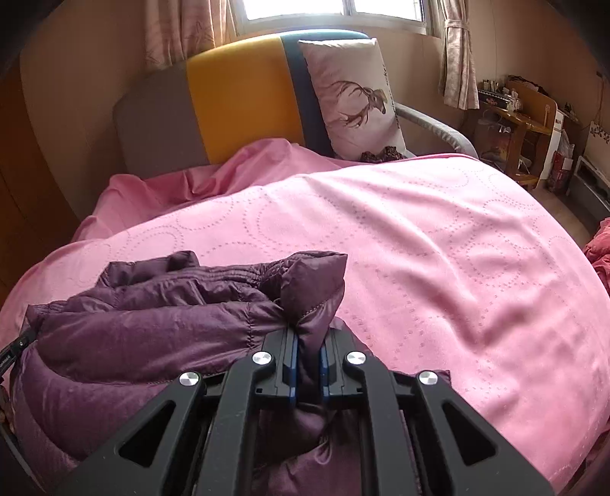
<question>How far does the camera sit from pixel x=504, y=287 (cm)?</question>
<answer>In this image, the depth of pixel x=504, y=287 is roughly 17.7 centimeters.</answer>
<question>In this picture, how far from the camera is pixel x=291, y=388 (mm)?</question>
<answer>The camera sees pixel x=291, y=388 at a depth of 68 millimeters.</answer>
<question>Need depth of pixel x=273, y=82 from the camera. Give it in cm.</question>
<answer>Pixel x=273, y=82 is at a depth of 63.1 centimeters.</answer>
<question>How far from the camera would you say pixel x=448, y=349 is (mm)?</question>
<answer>The estimated depth of pixel x=448, y=349 from the camera is 153 millimeters.</answer>
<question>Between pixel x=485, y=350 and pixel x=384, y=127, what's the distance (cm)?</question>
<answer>Taking depth into account, pixel x=485, y=350 and pixel x=384, y=127 are 72.2 centimeters apart.</answer>
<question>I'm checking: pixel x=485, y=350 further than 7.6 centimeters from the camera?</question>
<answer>Yes.</answer>
